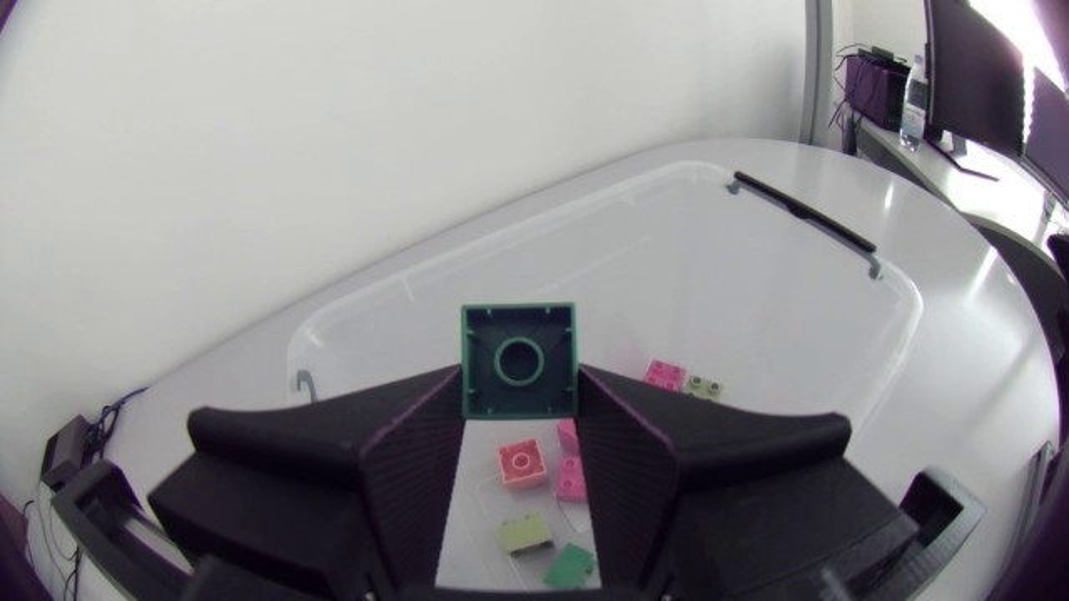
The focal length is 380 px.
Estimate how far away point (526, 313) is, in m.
0.103
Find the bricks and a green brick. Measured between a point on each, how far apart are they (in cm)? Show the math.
Bricks: pixel (523, 463), depth ≈ 25.3 cm
Green brick: pixel (520, 354), depth ≈ 10.3 cm
Offset in the image plane ≈ 11.7 cm
Depth offset = 25.3 - 10.3 = 15.0 cm
Distance = √(offset in the image plane² + depth offset²) = √(11.7² + 15.0²) = 19.0 cm
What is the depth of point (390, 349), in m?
0.197
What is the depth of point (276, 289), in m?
0.482
